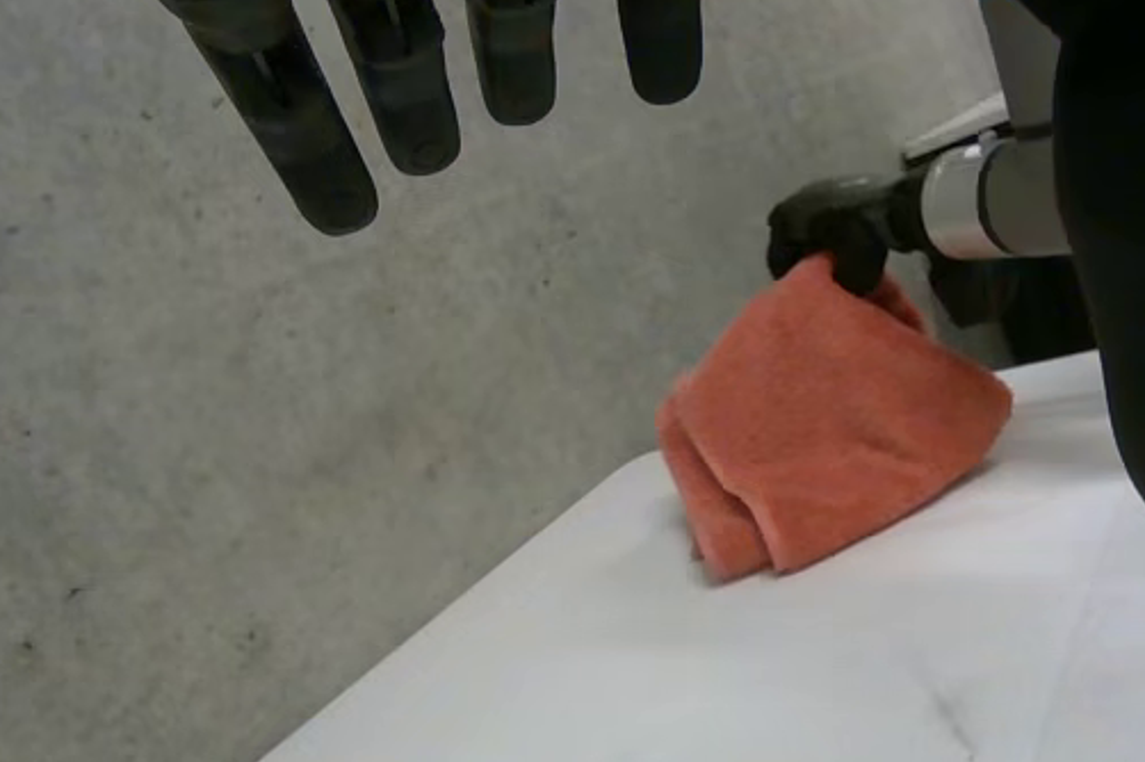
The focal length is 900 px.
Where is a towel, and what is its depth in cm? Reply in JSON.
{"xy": [826, 420], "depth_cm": 55.2}
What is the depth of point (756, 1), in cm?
136.2
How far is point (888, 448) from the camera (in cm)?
54.7
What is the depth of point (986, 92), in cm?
213.2
